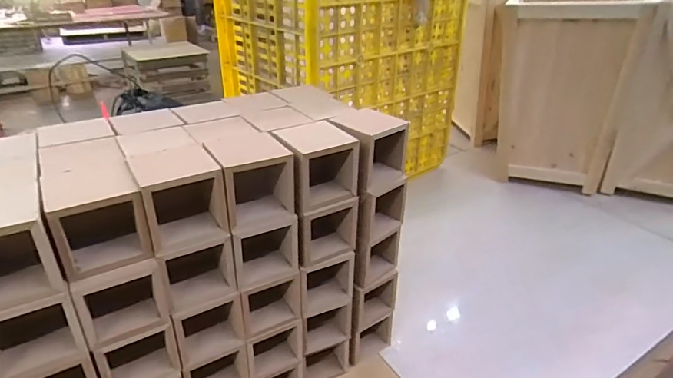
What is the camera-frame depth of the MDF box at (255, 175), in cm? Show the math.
Edge pixels: (238, 133), (268, 224)
Physical span across the view ≈ 8.5 cm
Span in pixels = √((268 - 238)² + (224 - 133)²) = 96 px
Focal length ≈ 440 px
Depth = focal length × physical span / span in pixels = 440 × 8.5 / 96 = 39.0 cm
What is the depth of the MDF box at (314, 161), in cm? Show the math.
Edge pixels: (310, 123), (336, 203)
Physical span across the view ≈ 8.2 cm
Span in pixels = √((336 - 310)² + (203 - 123)²) = 84 px
Depth = focal length × physical span / span in pixels = 440 × 8.2 / 84 = 43.0 cm
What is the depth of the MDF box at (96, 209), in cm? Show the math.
Edge pixels: (71, 142), (110, 270)
Physical span across the view ≈ 11.0 cm
Span in pixels = √((110 - 71)² + (270 - 142)²) = 134 px
Depth = focal length × physical span / span in pixels = 440 × 11.0 / 134 = 36.1 cm
